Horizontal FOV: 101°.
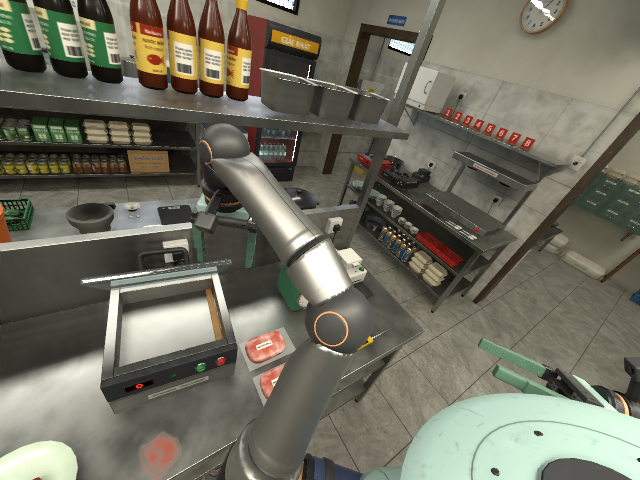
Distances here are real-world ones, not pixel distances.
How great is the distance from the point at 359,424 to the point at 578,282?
13.829 ft

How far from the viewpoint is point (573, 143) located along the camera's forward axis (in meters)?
2.065

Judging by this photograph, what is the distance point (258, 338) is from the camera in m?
1.002

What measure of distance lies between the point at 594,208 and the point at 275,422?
562.9 cm

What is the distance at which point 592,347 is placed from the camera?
278.5 centimetres

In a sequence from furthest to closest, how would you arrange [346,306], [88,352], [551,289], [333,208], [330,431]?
[551,289] > [330,431] > [333,208] > [88,352] > [346,306]

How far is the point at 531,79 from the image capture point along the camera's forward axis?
221.7 centimetres

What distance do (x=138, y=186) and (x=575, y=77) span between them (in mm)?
4288

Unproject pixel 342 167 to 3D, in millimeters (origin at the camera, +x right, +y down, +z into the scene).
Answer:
(456, -1469, 5321)

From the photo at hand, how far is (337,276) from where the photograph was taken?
0.316 metres

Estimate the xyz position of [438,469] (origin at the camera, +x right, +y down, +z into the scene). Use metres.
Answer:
(0.105, 0.203, 0.232)

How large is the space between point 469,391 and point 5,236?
2.811 m

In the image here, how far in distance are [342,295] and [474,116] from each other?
3.037 meters

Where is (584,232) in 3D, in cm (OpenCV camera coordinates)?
(437.6, -12.4, 434.3)

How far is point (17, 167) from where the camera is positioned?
2.426 m

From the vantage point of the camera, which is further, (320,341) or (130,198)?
(130,198)

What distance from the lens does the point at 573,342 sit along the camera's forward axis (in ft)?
9.100

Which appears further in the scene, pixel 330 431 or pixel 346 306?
pixel 330 431

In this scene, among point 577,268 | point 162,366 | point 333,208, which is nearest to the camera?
point 162,366

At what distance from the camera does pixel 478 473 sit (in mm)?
219

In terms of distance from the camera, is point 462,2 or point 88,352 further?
point 462,2

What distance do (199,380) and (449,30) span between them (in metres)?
3.604

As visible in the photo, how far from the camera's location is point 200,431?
2.500ft
